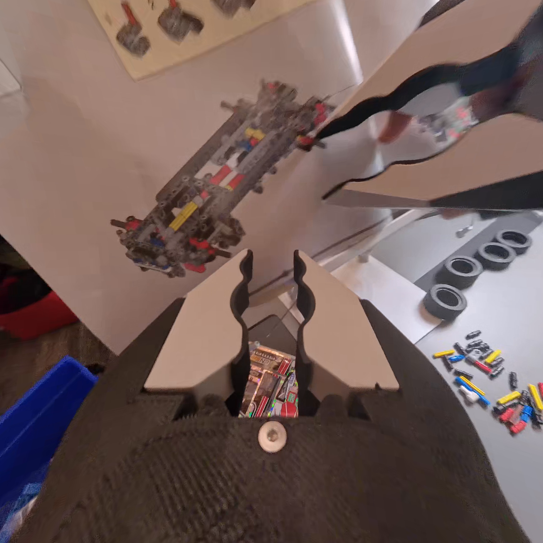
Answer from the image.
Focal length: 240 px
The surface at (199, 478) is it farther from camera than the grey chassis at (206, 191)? No.
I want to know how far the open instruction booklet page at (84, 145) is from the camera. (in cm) 12.2 cm.
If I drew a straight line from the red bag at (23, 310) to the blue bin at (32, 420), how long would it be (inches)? 57.4 in.
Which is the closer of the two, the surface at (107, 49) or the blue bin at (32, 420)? The surface at (107, 49).
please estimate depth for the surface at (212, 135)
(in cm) 13.9 cm.
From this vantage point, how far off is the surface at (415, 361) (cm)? 7.0 cm.
